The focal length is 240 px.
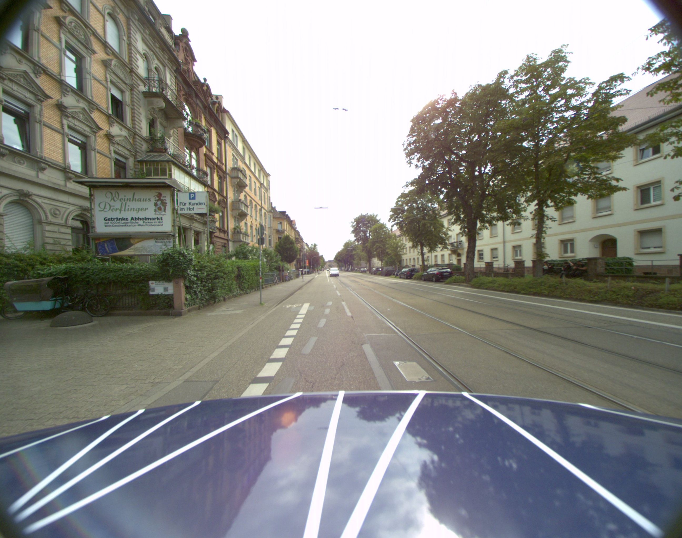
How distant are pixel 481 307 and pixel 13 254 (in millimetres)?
17476

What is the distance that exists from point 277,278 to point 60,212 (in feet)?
50.2

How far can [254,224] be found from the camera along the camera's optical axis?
36852 millimetres

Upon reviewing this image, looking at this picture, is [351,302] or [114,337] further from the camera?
[351,302]

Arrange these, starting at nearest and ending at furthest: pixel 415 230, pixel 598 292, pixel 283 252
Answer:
pixel 598 292 < pixel 415 230 < pixel 283 252

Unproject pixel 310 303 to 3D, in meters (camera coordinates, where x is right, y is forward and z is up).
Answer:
(-1.60, 11.89, -1.56)

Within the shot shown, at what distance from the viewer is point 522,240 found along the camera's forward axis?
25.8 m

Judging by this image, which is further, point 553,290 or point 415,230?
point 415,230

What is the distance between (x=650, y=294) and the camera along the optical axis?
7.89 metres

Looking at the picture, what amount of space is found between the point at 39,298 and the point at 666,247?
30.1m

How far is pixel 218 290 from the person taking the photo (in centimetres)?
1064

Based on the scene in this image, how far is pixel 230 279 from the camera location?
11.9 metres

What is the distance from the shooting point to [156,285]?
25.8 ft

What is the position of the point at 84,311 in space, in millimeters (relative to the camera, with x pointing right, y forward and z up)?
(-8002, 7440, -1249)

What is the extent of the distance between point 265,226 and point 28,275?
115 ft

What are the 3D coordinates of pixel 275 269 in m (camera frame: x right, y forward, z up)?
(-6.88, 24.67, 0.23)

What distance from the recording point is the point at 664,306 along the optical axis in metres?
7.22

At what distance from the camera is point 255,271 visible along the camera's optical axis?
643 inches

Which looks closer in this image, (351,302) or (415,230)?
(351,302)

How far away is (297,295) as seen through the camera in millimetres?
16183

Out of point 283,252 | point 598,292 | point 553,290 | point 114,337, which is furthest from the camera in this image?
point 283,252

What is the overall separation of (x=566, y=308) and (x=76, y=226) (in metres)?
22.7

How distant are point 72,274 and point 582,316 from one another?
15840 mm
